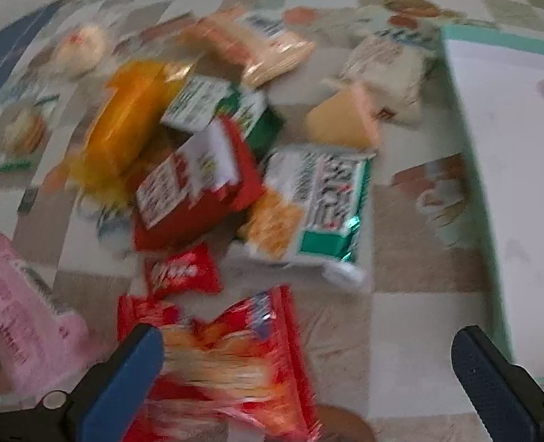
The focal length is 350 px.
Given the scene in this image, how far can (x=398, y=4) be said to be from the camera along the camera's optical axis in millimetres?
260

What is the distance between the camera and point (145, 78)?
0.700 feet

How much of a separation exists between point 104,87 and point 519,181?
27.9cm

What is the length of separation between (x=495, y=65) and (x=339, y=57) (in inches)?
4.90

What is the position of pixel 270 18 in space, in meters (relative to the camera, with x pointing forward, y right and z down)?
(0.273, -0.005, -0.180)

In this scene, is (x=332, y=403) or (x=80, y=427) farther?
(x=332, y=403)

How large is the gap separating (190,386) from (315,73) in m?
0.213

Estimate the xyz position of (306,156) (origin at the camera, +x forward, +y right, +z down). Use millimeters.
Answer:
(173, 17, -32)

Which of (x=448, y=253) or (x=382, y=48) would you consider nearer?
(x=448, y=253)

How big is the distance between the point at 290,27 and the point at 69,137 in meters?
0.209

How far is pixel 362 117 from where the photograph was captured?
0.546ft

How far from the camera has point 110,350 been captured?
0.174 metres

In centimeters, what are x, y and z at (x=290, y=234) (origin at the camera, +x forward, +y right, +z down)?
(15.7, 0.9, 0.6)

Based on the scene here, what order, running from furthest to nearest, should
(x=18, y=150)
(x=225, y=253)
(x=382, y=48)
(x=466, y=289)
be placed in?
(x=18, y=150)
(x=382, y=48)
(x=225, y=253)
(x=466, y=289)

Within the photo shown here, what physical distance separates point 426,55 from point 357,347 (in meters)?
0.216

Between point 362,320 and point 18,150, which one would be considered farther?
point 18,150

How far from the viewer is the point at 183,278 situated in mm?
172

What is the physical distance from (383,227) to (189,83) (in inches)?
6.04

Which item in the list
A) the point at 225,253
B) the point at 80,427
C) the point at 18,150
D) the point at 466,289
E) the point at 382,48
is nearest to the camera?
the point at 80,427

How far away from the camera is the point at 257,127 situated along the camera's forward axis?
0.198 m

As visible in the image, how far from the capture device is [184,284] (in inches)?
6.78

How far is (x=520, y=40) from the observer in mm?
190

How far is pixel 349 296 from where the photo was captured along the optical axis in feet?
0.545
